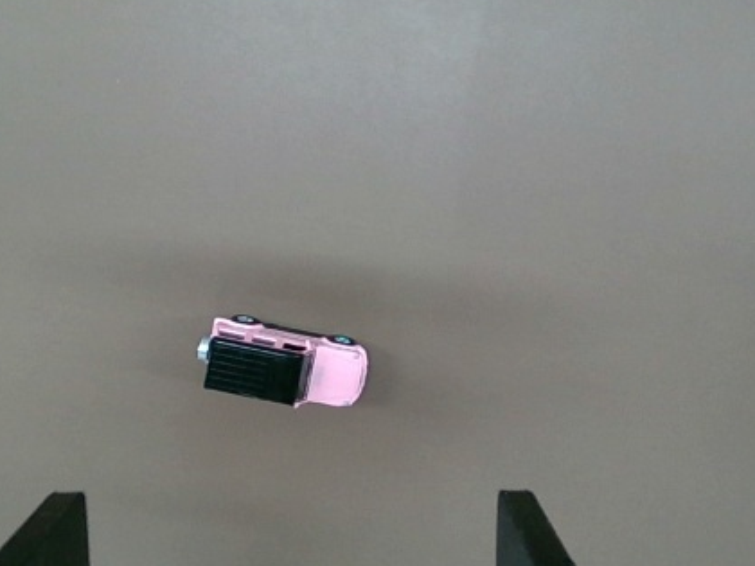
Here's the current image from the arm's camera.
Operator: Quick check: fingertips to the jeep at pixel (x=283, y=369), along the approach axis, how far?
Robot: approx. 35.5 centimetres
Operator: The jeep at pixel (x=283, y=369) is on the left or the right of the end effector?
Robot: left
